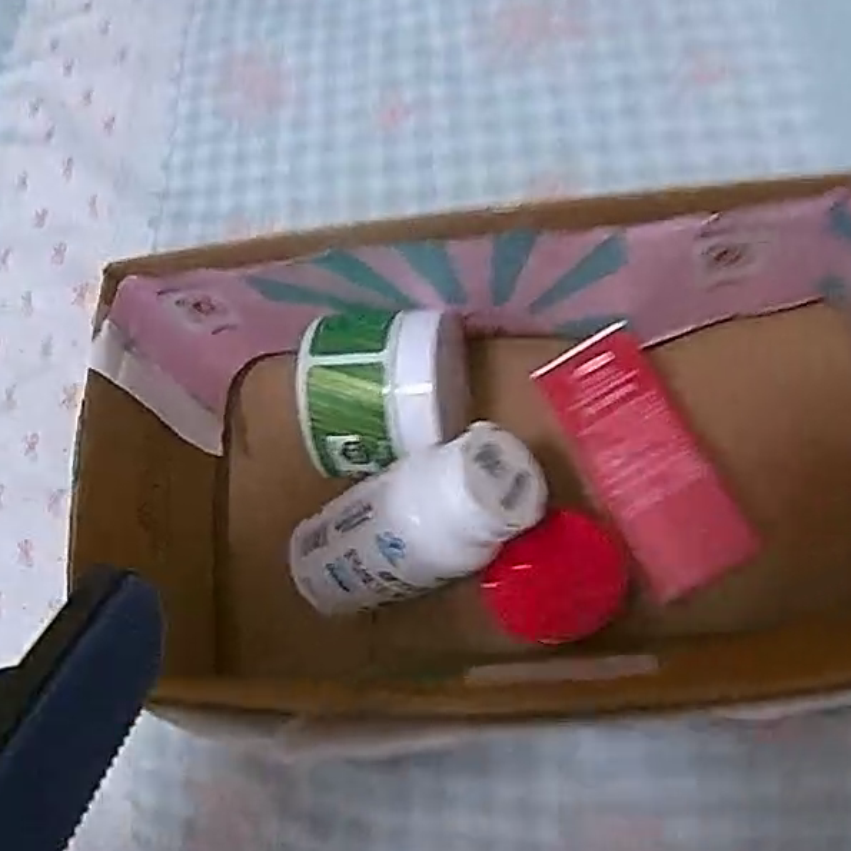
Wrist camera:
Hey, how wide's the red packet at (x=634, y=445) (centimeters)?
4.2 cm, roughly.
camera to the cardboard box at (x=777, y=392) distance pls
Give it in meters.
0.338 m, roughly.
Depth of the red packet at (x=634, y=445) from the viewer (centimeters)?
Looks like 31.8 cm.
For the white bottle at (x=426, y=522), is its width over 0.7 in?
Yes
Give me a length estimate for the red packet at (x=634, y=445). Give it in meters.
0.102 m.
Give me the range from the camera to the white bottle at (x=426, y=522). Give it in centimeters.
That's 28.9 cm.
